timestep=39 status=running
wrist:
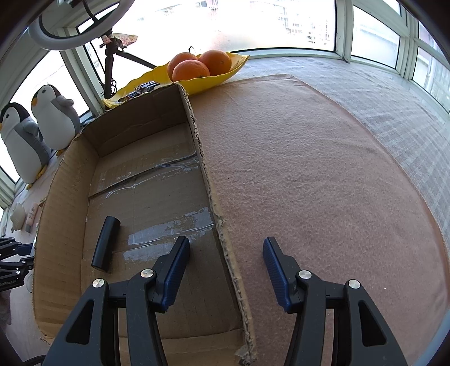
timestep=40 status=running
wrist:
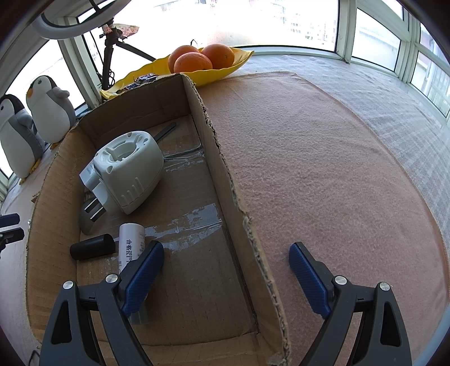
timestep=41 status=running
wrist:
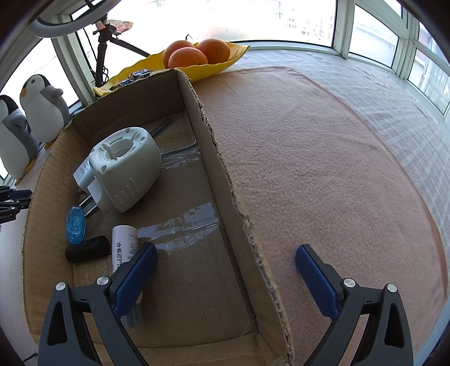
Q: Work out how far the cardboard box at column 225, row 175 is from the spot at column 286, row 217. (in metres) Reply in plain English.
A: roughly 0.074m
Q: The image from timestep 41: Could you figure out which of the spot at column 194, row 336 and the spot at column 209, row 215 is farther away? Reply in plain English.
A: the spot at column 209, row 215
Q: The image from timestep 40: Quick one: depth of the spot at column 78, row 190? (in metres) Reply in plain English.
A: Depth: 0.148m.
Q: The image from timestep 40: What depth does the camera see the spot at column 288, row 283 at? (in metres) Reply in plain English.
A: Depth: 0.101m.
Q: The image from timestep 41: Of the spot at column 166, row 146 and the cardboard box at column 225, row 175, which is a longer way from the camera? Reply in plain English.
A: The spot at column 166, row 146, by depth.
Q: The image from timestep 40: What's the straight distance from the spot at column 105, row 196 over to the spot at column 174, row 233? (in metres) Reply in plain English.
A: ~0.063m
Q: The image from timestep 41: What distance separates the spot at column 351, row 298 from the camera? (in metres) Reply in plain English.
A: Roughly 0.053m.
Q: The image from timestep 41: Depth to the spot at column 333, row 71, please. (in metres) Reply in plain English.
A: Roughly 0.293m.
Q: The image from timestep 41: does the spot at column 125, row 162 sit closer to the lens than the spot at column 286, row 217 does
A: yes
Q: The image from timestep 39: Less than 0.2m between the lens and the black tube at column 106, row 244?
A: yes
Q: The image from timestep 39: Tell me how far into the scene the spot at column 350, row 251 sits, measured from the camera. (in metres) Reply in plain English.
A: It's about 0.108m away.
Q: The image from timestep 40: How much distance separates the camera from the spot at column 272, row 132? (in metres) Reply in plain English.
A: Estimated at 0.178m.
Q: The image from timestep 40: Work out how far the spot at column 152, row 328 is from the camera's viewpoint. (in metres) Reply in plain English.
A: The camera is 0.086m from the spot at column 152, row 328.
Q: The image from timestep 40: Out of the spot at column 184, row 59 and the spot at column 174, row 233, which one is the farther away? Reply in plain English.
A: Farther: the spot at column 184, row 59
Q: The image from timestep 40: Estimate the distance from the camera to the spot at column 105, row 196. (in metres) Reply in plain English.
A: Estimated at 0.112m.
